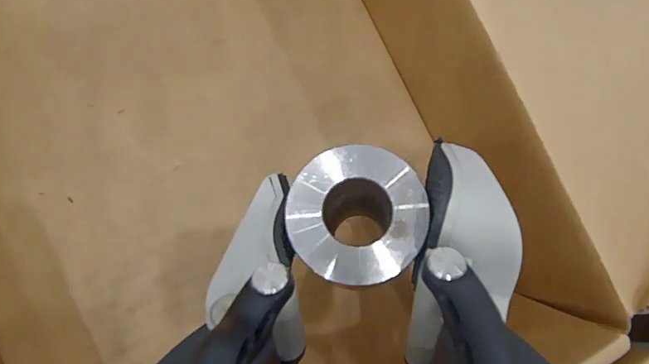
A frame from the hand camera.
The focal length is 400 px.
The physical width of the steel bushing located at (356,260) comes out to 40 millimetres.
